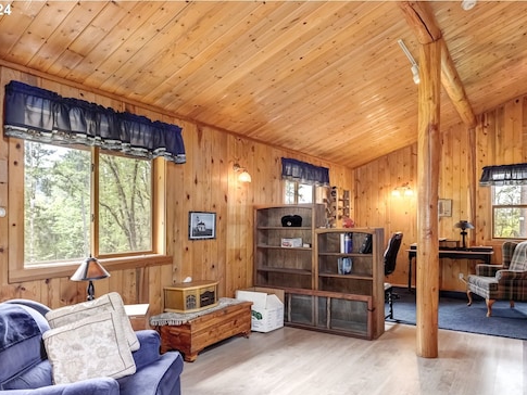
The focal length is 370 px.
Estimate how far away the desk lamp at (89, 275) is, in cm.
277.0
